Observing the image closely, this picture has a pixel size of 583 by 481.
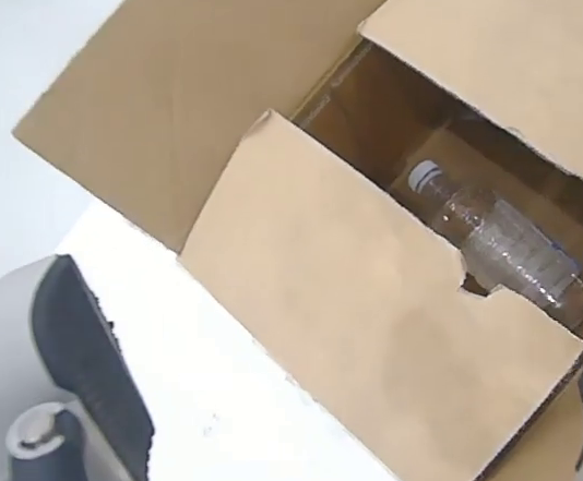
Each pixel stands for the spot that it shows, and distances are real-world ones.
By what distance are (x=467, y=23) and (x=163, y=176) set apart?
0.715ft

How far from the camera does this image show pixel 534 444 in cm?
24.9

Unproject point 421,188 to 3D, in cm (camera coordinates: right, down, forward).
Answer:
(11.2, -4.5, 44.4)

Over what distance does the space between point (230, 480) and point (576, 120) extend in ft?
1.340

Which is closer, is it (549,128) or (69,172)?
(549,128)

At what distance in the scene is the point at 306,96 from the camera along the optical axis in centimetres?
36.5

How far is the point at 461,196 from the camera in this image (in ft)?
1.398

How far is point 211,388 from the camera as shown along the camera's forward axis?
0.506 m

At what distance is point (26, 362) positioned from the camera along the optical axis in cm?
9.1

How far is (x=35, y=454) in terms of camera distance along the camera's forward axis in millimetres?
79

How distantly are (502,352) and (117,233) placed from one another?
17.95 inches

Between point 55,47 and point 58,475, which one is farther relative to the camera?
point 55,47

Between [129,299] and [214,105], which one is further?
[129,299]

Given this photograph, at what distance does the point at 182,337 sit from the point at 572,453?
39.0cm

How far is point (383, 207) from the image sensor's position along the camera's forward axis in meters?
0.314

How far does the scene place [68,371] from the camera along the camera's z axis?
0.313ft

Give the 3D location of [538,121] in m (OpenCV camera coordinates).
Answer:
(0.140, -0.068, 0.285)

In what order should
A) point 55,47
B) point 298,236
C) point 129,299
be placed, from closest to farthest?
point 298,236, point 129,299, point 55,47

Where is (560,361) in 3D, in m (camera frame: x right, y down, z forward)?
(0.141, 0.063, 0.255)

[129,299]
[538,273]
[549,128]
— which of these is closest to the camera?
[549,128]

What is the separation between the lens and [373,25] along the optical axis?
34.2 centimetres

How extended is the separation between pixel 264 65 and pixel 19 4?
1780mm

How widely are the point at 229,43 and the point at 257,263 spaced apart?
5.58 inches
